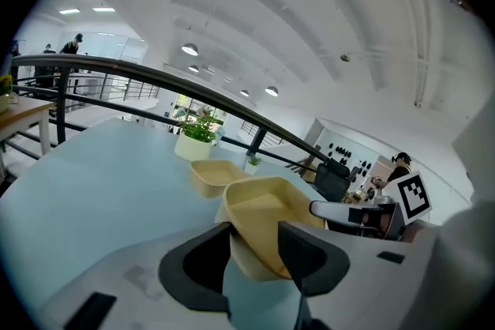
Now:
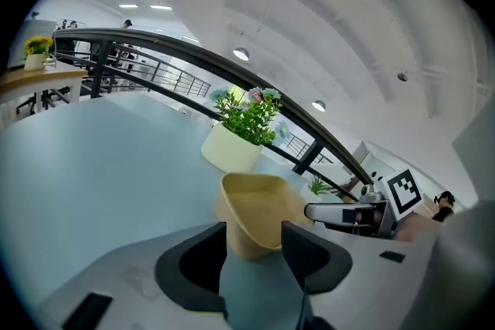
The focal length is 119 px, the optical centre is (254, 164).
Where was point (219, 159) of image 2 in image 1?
[187, 155]
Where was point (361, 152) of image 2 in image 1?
[316, 128]
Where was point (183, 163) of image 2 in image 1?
[168, 162]
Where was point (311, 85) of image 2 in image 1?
[263, 72]
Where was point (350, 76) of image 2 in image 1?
[298, 60]
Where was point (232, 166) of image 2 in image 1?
[196, 157]
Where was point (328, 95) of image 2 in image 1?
[280, 80]
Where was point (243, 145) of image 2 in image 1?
[199, 144]
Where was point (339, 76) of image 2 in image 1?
[288, 61]
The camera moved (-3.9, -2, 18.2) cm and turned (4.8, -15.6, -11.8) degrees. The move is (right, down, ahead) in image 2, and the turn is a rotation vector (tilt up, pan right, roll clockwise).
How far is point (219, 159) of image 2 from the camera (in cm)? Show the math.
Match in image 1: (187, 155)
Lens distortion: too large to triangulate
Estimated depth ≈ 22.3 cm
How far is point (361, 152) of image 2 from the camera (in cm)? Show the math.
Match in image 1: (316, 128)
Lens distortion: too large to triangulate
Estimated depth ≈ 355.9 cm
